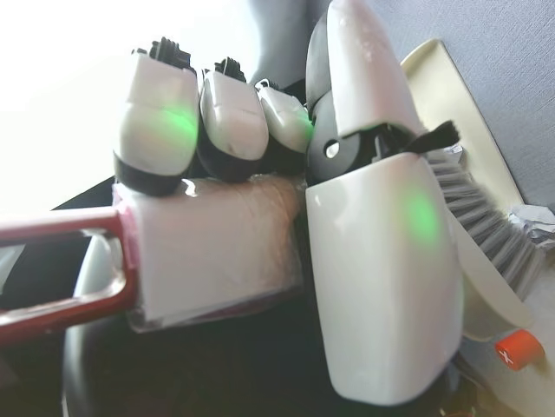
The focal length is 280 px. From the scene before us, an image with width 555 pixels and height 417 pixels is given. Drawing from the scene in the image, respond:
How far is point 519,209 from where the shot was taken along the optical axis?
0.175 m

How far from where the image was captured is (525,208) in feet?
0.563

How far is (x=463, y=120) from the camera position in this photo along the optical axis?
0.183 metres

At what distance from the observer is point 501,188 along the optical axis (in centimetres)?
18.2

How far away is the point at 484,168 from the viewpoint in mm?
187

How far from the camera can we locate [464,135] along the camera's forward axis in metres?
0.188
